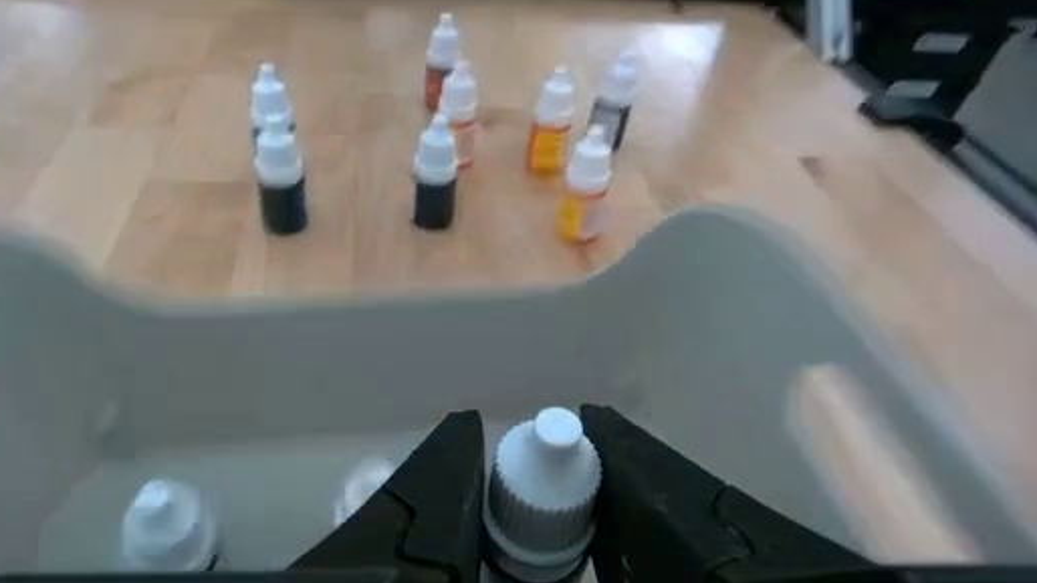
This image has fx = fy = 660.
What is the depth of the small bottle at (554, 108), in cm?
29.1
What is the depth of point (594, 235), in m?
0.271
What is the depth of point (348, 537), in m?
0.065
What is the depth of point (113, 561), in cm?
16.2
